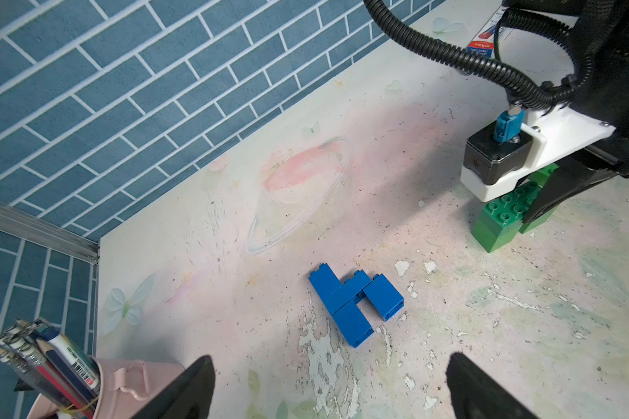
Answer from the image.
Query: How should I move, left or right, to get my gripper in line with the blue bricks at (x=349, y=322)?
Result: right
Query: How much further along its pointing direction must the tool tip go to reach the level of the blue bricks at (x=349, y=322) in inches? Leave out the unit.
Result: 5.3
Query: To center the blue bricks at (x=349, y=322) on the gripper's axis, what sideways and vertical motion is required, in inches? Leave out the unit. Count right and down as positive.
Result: [0.9, 5.3]
